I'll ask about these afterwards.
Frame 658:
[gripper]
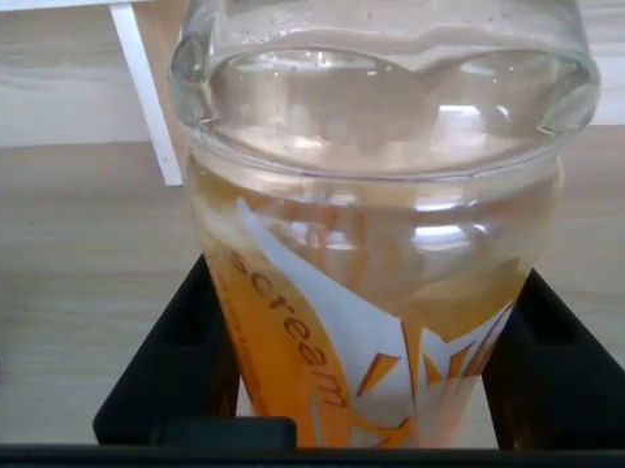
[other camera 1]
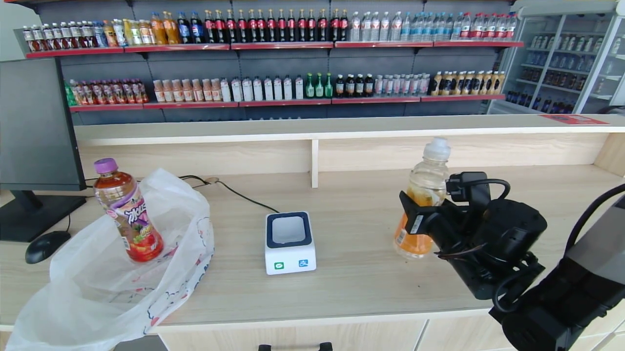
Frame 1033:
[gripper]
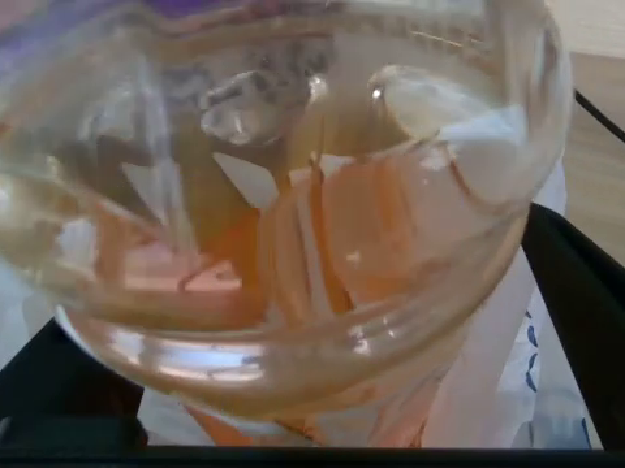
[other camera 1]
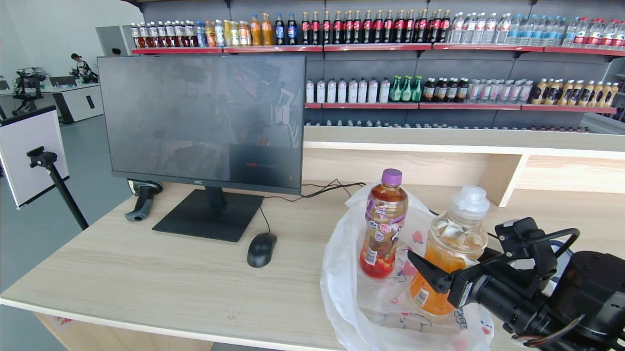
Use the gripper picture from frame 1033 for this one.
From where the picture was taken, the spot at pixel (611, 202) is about 9.4 inches away.
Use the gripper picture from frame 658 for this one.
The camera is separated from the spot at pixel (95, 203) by 14.0 inches.
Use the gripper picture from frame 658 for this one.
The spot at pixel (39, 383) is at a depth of 8.5 inches.
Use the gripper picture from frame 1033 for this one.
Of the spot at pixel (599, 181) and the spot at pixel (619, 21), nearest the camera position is the spot at pixel (599, 181).
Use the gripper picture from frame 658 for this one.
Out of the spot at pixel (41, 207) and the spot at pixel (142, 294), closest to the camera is the spot at pixel (142, 294).
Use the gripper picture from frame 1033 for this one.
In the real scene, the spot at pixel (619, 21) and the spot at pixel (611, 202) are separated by 7.8 inches, point to point.
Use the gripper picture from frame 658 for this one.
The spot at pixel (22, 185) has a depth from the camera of 15.8 inches.
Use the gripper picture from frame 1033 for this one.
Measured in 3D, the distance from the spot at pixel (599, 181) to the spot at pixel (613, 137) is 2.0 inches.
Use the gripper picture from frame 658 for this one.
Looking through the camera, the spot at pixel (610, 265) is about 9.5 inches away.
